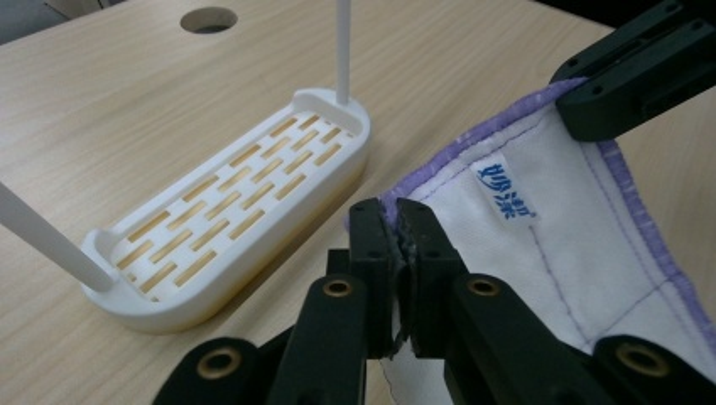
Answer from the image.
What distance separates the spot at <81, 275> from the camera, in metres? approx. 0.133 m
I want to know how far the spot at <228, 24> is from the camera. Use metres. approx. 0.343 m
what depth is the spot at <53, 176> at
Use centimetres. approx. 21.0 cm
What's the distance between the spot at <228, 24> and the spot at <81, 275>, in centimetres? approx. 28.7 cm
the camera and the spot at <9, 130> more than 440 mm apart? no
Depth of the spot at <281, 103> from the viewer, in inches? approx. 10.2 in
